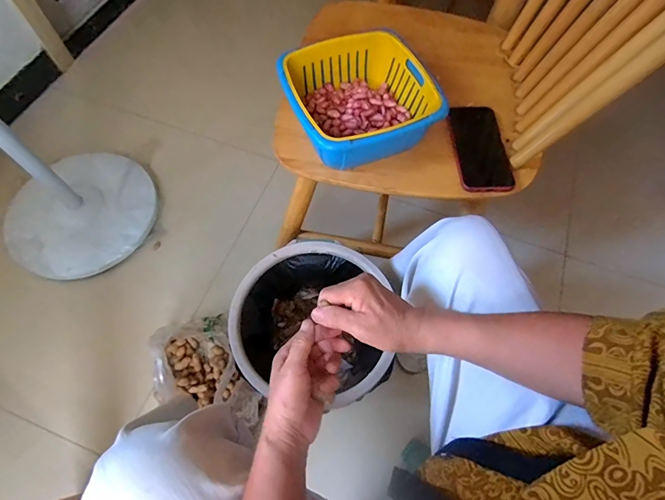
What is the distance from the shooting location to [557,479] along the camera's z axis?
0.780 ft

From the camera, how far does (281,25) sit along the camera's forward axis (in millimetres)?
2084

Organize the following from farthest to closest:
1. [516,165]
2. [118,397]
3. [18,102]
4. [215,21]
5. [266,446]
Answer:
1. [215,21]
2. [18,102]
3. [118,397]
4. [516,165]
5. [266,446]

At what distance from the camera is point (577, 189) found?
1271 mm

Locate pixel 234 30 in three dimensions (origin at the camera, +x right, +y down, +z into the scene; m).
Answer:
(-0.536, -1.191, 2.060)

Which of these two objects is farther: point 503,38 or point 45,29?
point 45,29

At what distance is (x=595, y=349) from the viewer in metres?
0.328

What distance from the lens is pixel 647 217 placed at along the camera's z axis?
1178 millimetres

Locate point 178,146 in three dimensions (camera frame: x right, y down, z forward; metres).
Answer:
(-0.445, -0.299, 1.094)

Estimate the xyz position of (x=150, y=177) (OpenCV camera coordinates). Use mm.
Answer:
(-483, -191, 1001)

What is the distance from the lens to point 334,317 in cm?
39.1

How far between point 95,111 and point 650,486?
1474 mm

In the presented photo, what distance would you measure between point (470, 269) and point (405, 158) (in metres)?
0.223

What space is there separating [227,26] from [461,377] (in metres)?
2.219

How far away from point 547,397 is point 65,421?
877 millimetres

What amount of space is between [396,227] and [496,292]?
56.0 centimetres

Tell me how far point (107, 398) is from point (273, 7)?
202.9cm

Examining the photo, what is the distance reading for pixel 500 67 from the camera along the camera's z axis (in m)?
0.661

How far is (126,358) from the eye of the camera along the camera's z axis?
84.8 centimetres

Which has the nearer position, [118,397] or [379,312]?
[379,312]

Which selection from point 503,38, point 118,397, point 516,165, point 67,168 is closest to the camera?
point 516,165

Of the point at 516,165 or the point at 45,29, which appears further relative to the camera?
the point at 45,29

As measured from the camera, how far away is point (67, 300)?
0.869 m
